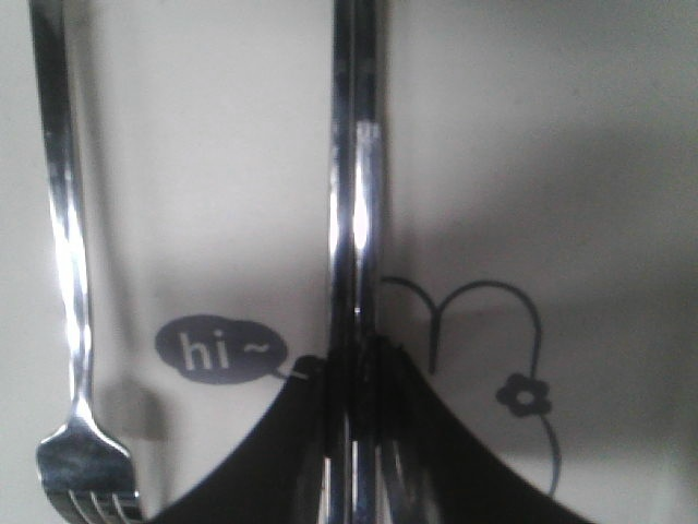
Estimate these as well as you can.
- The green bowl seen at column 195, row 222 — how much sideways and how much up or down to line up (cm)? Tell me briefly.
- No green bowl in view, so I can't say.
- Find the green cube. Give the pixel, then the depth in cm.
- There isn't a green cube in this view.
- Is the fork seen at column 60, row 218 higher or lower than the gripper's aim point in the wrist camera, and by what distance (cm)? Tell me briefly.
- A correction of 3.5 centimetres up.
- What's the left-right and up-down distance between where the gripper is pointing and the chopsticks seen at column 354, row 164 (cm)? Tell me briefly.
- Move the gripper 0.1 centimetres left and 4.8 centimetres up.
